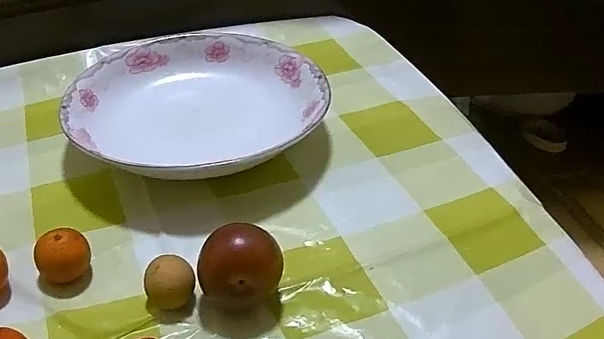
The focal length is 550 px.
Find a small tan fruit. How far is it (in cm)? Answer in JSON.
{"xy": [169, 281], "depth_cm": 25.9}
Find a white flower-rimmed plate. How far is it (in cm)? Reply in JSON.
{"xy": [195, 104], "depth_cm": 39.1}
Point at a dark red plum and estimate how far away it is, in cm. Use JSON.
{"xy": [240, 267], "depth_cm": 24.6}
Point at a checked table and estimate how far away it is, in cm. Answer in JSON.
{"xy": [439, 243], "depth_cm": 29.0}
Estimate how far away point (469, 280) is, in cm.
26.9
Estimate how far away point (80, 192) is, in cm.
33.9
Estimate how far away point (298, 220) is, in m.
0.311
